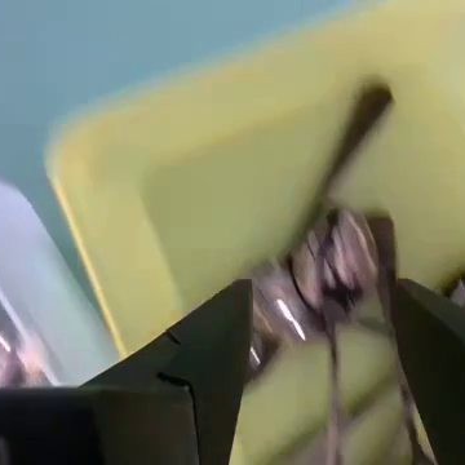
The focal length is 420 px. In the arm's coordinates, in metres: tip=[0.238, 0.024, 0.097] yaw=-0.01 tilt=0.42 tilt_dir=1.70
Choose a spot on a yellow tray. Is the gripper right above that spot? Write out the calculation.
Yellow tray: pixel (186, 165)
Where the gripper would land: (326, 284)
Error right in the picture ≈ -0.069 m
Error up in the picture ≈ 0.057 m
Picture right, in the arm's axes = (cos(yaw), sin(yaw)) = (cos(-0.01), sin(-0.01)) = (1.000, -0.010)
Picture up, in the arm's axes = (-sin(yaw), cos(yaw)) = (0.010, 1.000)
Move = error right × picture right + error up × picture up = -0.069 × (1.000, -0.010) + 0.057 × (0.010, 1.000) = (-0.068, 0.058) m
Target = tip + move = (0.238, 0.024) + (-0.068, 0.058) = (0.170, 0.082) m
Length of the move = √((-0.068)² + 0.058²) = 0.089 m
Lined up (within 0.02 m)? 0.089 ≥ 0.02, so no
